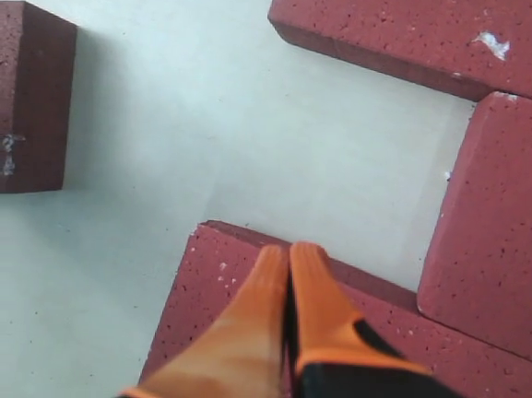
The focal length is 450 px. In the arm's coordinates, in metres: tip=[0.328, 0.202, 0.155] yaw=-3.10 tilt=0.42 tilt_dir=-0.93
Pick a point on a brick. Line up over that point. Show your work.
Brick: pixel (38, 40)
Spot straight below the gripper: (352, 206)
Gap right in the picture: about -0.197 m
Gap up in the picture: about 0.101 m
Picture right, in the arm's axes = (cos(yaw), sin(yaw)) = (cos(-3.10), sin(-3.10)) = (-0.999, -0.042)
Picture up, in the arm's axes = (-sin(yaw), cos(yaw)) = (0.042, -0.999)
Move = gap right * picture right + gap up * picture up = -0.197 * (-0.999, -0.042) + 0.101 * (0.042, -0.999) = (0.201, -0.093) m
Target = tip + move = (0.328, 0.202) + (0.201, -0.093) = (0.529, 0.109) m
Distance to move = sqrt(0.201^2 + (-0.093)^2) = 0.221 m
Lined up before moving (within 0.02 m)? 0.221 >= 0.02, so no
